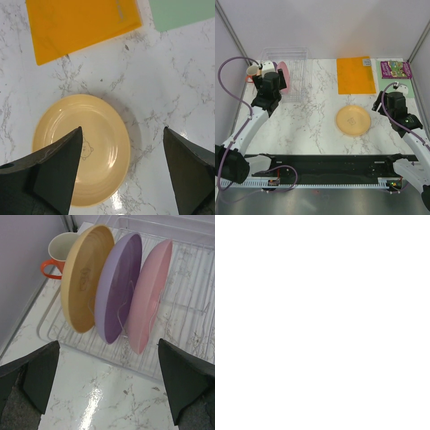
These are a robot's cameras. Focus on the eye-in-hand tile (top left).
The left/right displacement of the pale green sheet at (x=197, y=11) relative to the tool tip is 136 mm right.
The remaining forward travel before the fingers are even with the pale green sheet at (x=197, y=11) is 257 mm.
